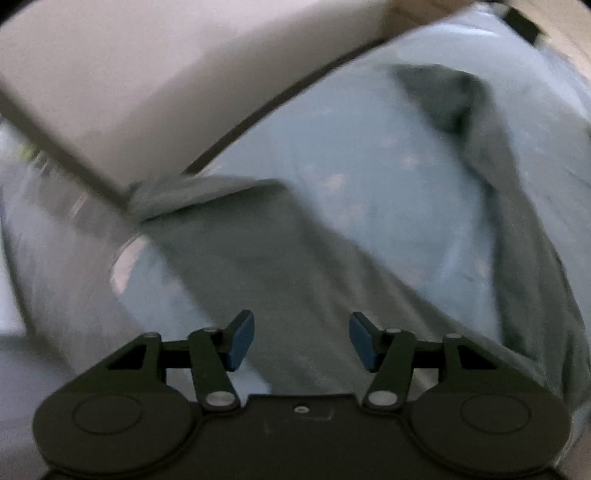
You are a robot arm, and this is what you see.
Input: For this photo, is the point at x=237, y=233 or the point at x=178, y=57 closer to the camera?
Output: the point at x=237, y=233
Input: Which of these two is further from the camera: the point at x=414, y=284, the point at x=315, y=459?
Output: the point at x=414, y=284
Input: What's the distance to the point at x=108, y=319 from the camera position? Say it as you would aloud.
Output: eighty-seven centimetres
Input: How far do you reckon the point at x=414, y=284 is from the point at x=237, y=233? Say it as you would aloud.
Output: twenty-six centimetres
Input: Depth to the point at x=391, y=249, please. Say it as you would aloud.
Output: thirty-seven centimetres
Input: Camera-to-point at x=430, y=167 range? Say it as you would aloud.
Output: forty-one centimetres
